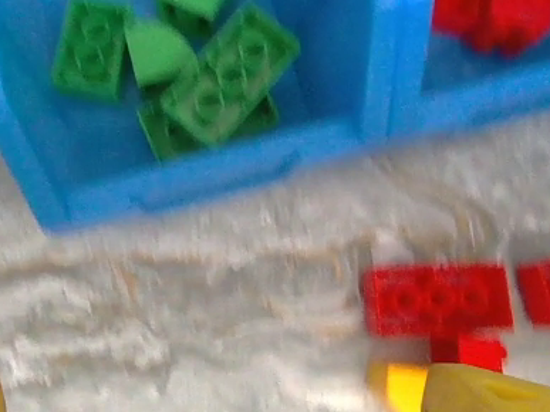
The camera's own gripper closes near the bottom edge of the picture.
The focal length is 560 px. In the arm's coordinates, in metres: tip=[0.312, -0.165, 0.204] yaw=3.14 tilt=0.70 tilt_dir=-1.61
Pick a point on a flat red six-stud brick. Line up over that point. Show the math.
Flat red six-stud brick: pixel (438, 299)
Spot straight below the gripper: (199, 356)
Gap right in the image ≈ 0.112 m
Gap up in the image ≈ 0.026 m
Image right, in the arm's axes = (cos(yaw), sin(yaw)) = (cos(3.14), sin(3.14)) = (-1.000, 0.002)
Image up, in the arm's axes = (-sin(yaw), cos(yaw)) = (-0.002, -1.000)
Move = gap right × image right + gap up × image up = 0.112 × (-1.000, 0.002) + 0.026 × (-0.002, -1.000) = (-0.112, -0.026) m
New position = tip + move = (0.312, -0.165) + (-0.112, -0.026) = (0.200, -0.191) m
Distance to move = √((-0.112)² + (-0.026)²) = 0.115 m
Lined up before the move (within 0.02 m)? 0.115 ≥ 0.02, so no
